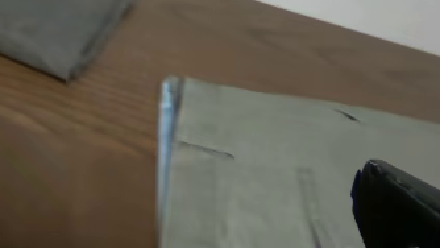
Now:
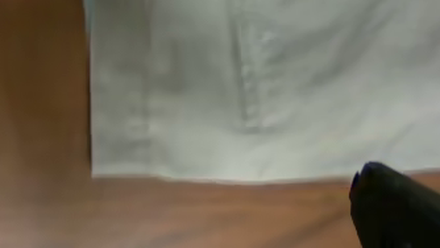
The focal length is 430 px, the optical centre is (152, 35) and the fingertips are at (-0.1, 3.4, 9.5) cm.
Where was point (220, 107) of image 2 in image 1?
out of view
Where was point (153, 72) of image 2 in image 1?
out of view
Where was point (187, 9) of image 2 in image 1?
[265, 206]
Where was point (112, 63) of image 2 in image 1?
[185, 237]
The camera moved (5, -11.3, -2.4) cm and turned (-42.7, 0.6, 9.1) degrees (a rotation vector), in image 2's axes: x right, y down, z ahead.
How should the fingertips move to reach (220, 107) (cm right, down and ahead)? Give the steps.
Same point in image 1: out of view, so can't triangulate
Estimated depth ~ 31.8 cm
Right of the camera = (x - centre x) * depth / focal length = (220 - 152) * 31.8 / 430 = 5.0 cm
Down from the camera = (y - centre y) * depth / focal length = (107 - 35) * 31.8 / 430 = 5.3 cm
From the fingertips = (right, down, depth) - fingertips = (5.0, 5.3, 31.8) - (-0.1, 3.4, 9.5) = (5.1, 1.9, 22.3) cm
Between the fingers? no
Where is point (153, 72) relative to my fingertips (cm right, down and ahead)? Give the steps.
Same point in image 1: out of view, so can't triangulate
Estimated depth ~ 31.5 cm
Right of the camera = (x - centre x) * depth / focal length = (153 - 152) * 31.5 / 430 = 0.1 cm
Down from the camera = (y - centre y) * depth / focal length = (72 - 35) * 31.5 / 430 = 2.7 cm
From the fingertips = (right, down, depth) - fingertips = (0.1, 2.7, 31.5) - (-0.1, 3.4, 9.5) = (0.2, -0.7, 22.0) cm
Between the fingers? no
